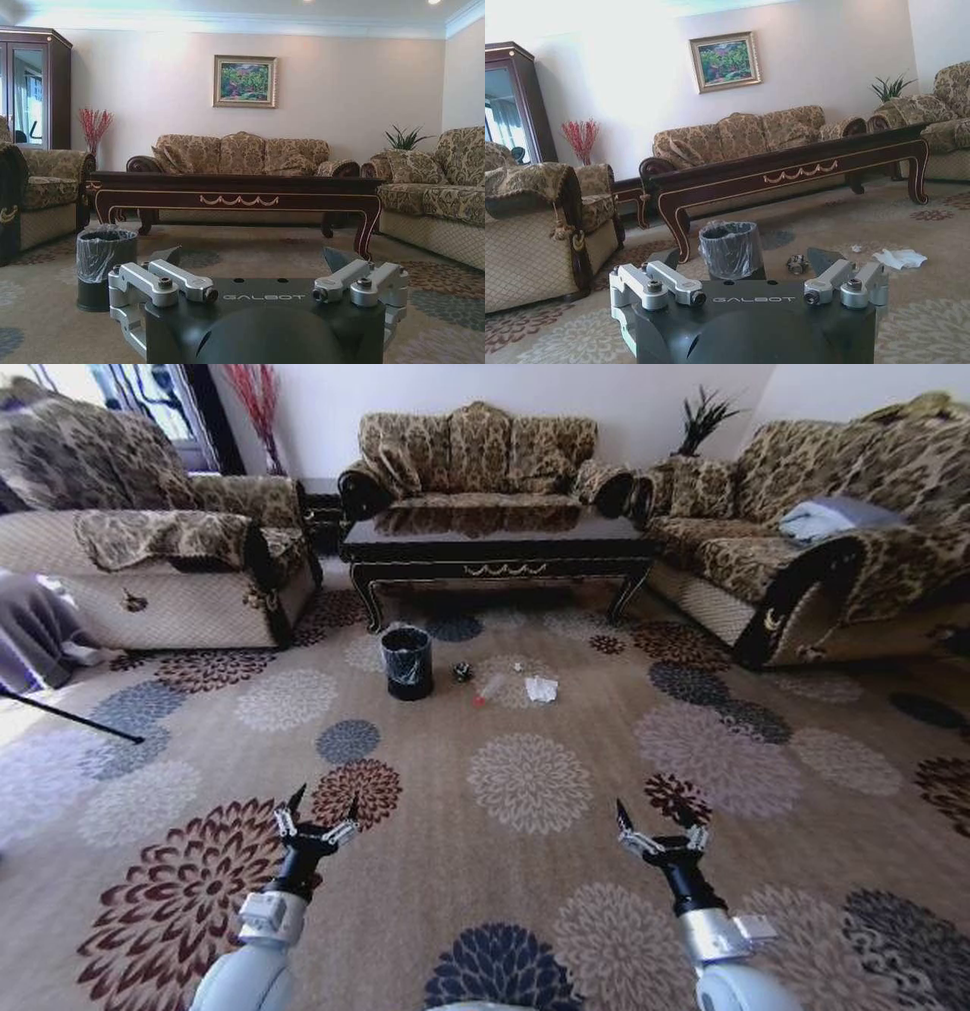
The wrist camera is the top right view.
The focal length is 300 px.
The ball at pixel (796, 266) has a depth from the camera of 1.23 m.
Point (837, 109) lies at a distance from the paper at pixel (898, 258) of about 3.11 m.
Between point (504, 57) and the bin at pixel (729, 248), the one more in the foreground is the bin at pixel (729, 248).
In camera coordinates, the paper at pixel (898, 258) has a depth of 1.16 m.
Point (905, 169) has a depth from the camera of 2.64 m.
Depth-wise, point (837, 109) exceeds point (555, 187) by 2.63 m.
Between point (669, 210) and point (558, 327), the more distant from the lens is point (669, 210).
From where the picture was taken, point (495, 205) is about 1.21 m away.
